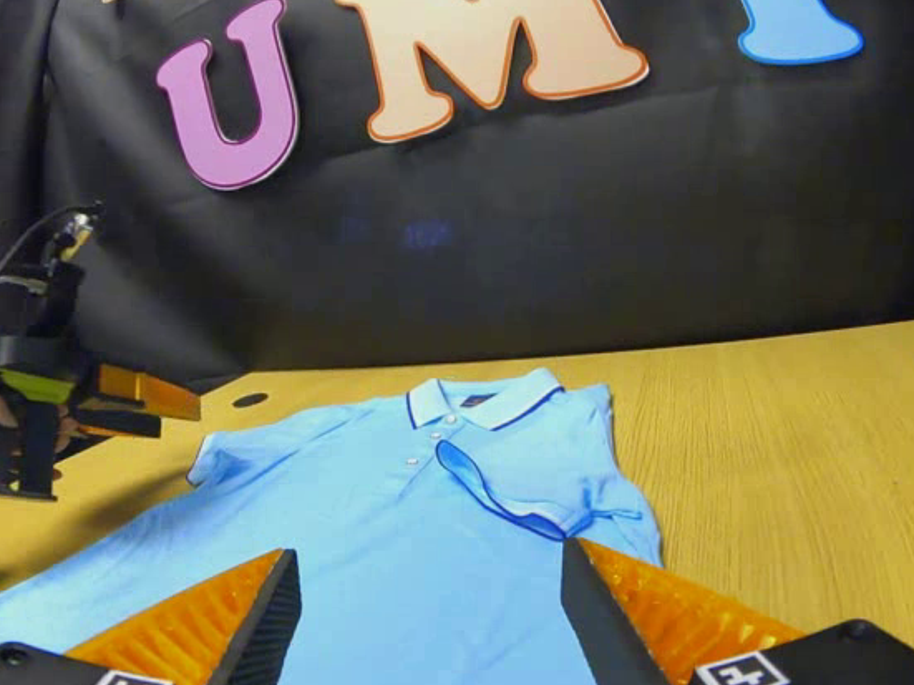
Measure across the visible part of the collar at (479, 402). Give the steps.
Real size ≈ 14.5 cm
Opposite edges: (409, 410), (549, 395)
Apparent size = √((549 − 409)² + (410 − 395)²) = 141 px
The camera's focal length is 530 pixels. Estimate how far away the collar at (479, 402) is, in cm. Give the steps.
Depth = focal length × real size ÷ apparent size = 530 × 14.5 ÷ 141 = 54.5 cm
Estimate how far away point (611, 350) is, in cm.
64.1
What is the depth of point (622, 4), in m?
0.492
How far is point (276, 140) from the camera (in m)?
0.694
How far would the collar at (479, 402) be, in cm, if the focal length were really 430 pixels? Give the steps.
Depth = focal length × real size ÷ apparent size = 430 × 14.5 ÷ 141 = 44.2 cm
